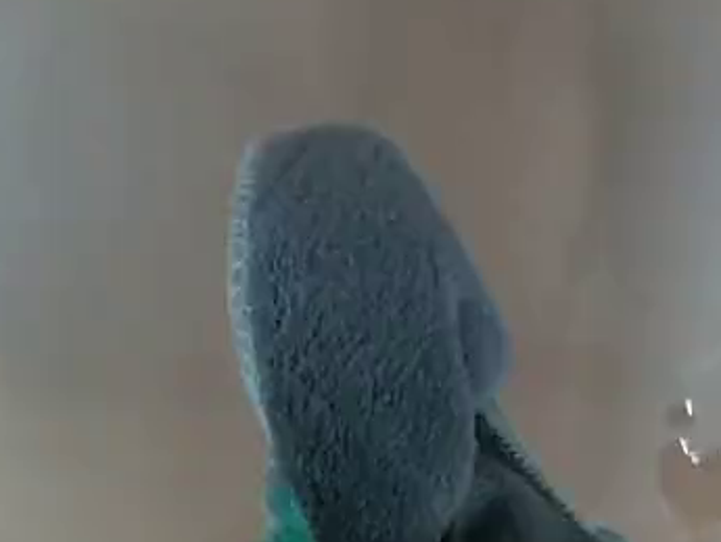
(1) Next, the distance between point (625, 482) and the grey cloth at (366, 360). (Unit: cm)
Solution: 20.3 centimeters.
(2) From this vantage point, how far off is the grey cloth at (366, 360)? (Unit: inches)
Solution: 5.0 inches.
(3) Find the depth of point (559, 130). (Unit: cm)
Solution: 24.3 centimeters.
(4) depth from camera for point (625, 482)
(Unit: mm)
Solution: 293 millimeters.
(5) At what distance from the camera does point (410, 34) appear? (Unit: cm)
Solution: 23.4 centimeters.
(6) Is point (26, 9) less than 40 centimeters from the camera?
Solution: Yes.
